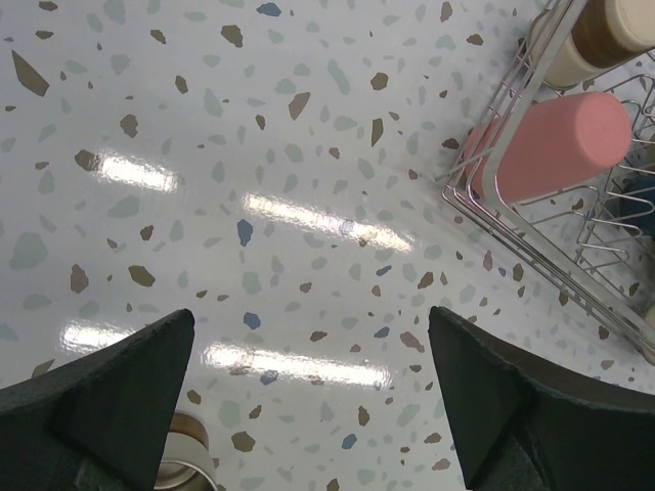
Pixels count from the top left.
(1) Suppose I mirror this picture across its horizontal axis. Would the pink tumbler then appear on the left or right?
A: left B: right
Solution: B
(2) If the pink tumbler were pushed to the right in the image, would it end up nearer the photo's centre?
A: yes B: no
Solution: B
